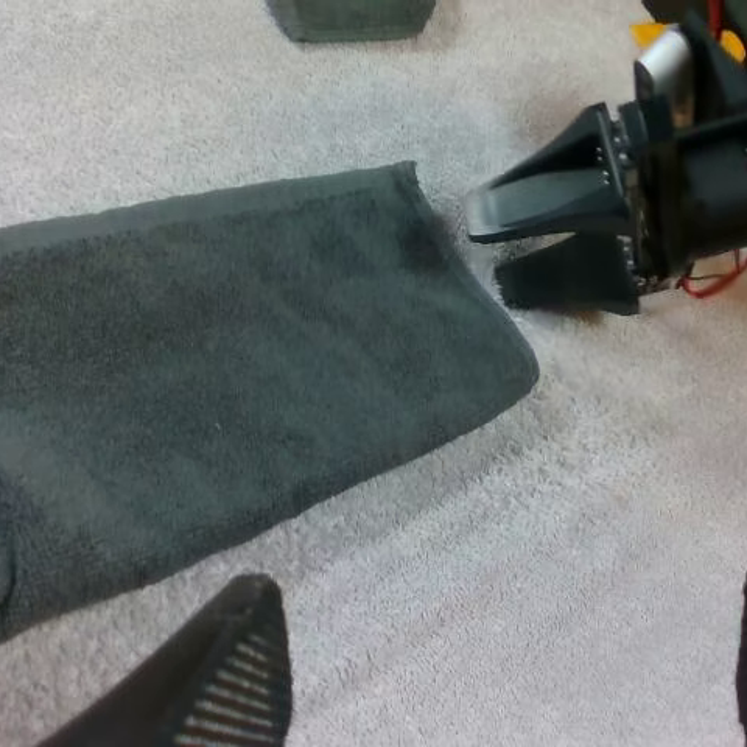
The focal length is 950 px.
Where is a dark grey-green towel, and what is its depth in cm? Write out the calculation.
Pixel: (185, 366)
Opposite edges: (129, 209), (256, 532)
Apparent span = sqrt((256 - 129)^2 + (532 - 209)^2) = 347 px
Physical span: about 14.1 cm
Depth = focal length * physical span / apparent span = 950 * 14.1 / 347 = 38.6 cm
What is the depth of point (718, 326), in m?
0.56
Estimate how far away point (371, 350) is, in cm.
41.7
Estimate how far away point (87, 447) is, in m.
0.34
